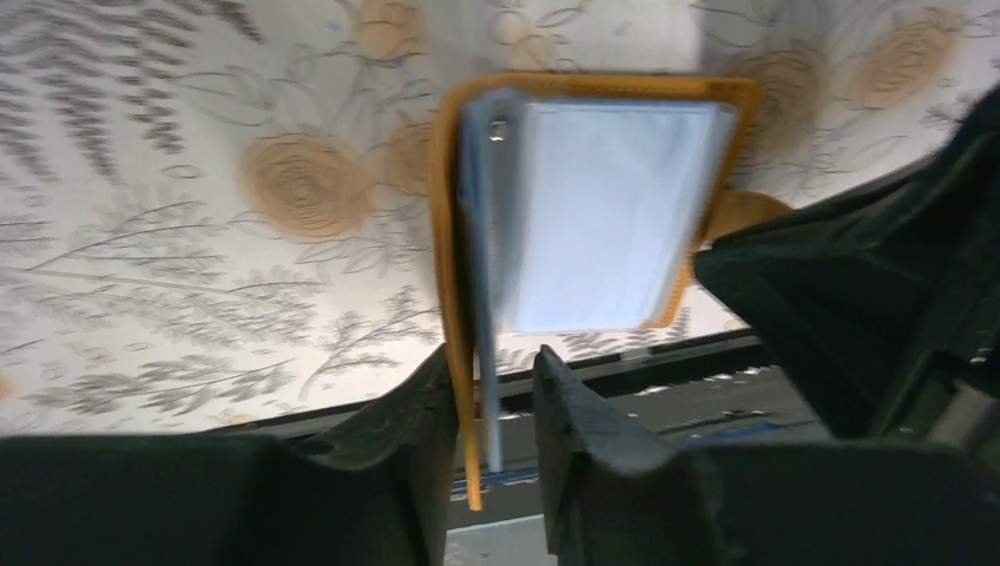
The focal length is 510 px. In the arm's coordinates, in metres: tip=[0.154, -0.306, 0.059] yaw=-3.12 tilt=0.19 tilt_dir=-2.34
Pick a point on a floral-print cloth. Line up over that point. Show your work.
Floral-print cloth: pixel (217, 274)
Going straight down, the gripper lands at: (482, 276)
Offset right in the picture ≈ -0.094 m
Offset up in the picture ≈ -0.004 m
Picture right, in the arm's axes = (cos(yaw), sin(yaw)) = (cos(-3.12), sin(-3.12)) = (-1.000, -0.022)
Picture up, in the arm's axes = (-sin(yaw), cos(yaw)) = (0.022, -1.000)
Move = offset right × picture right + offset up × picture up = -0.094 × (-1.000, -0.022) + (-0.004) × (0.022, -1.000) = (0.094, 0.006) m
New position = tip + move = (0.154, -0.306) + (0.094, 0.006) = (0.248, -0.300) m
Distance to move = √(0.094² + 0.006²) = 0.094 m
Already lined up (within 0.02 m)? 0.094 ≥ 0.02, so no
